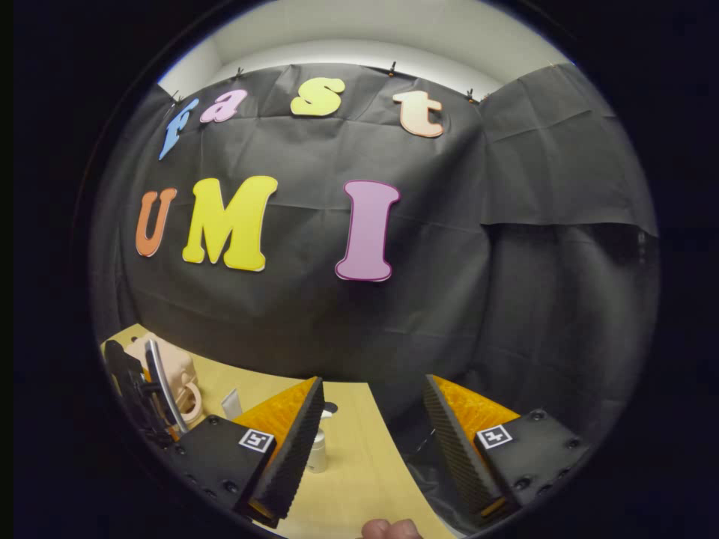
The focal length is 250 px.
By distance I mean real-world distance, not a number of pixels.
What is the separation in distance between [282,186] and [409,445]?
120.9 cm

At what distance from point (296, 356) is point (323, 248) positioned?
1.262 feet

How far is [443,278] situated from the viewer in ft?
2.484

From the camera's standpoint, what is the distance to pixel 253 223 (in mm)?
680

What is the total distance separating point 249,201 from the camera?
676mm

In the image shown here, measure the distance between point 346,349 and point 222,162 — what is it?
0.820 meters

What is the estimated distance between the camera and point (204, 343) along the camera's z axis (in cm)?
67.3

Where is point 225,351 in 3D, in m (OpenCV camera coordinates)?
(-0.448, 0.294, 0.683)

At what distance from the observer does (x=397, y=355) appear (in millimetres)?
737

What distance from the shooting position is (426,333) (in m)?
0.747

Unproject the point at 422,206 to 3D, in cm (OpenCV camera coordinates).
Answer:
(19.3, -22.7, 73.4)

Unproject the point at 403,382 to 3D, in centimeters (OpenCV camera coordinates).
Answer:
(14.8, 43.5, 74.4)

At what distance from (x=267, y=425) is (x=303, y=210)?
684 millimetres

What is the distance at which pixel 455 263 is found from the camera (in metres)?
0.763

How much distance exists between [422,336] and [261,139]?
3.004 feet

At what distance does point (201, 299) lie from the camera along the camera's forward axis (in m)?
0.669

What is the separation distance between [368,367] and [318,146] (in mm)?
822

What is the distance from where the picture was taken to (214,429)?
0.202ft
